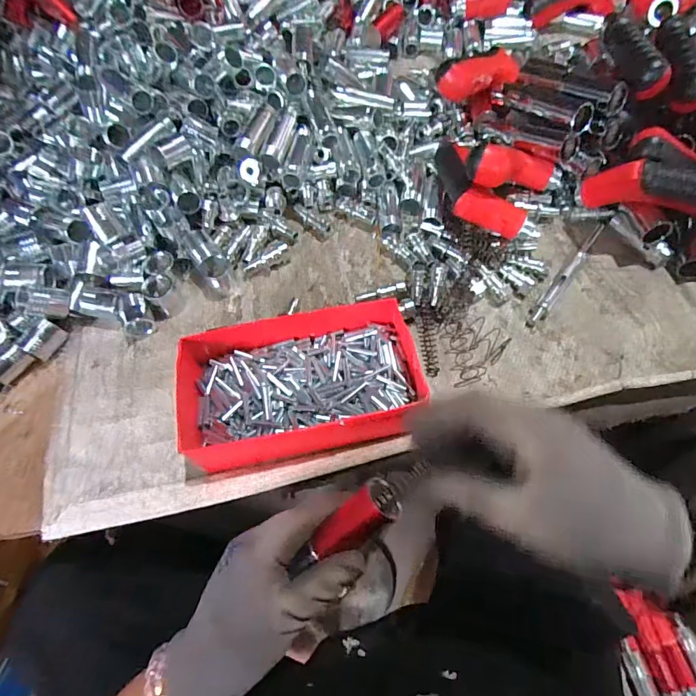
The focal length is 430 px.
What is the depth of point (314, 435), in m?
0.347
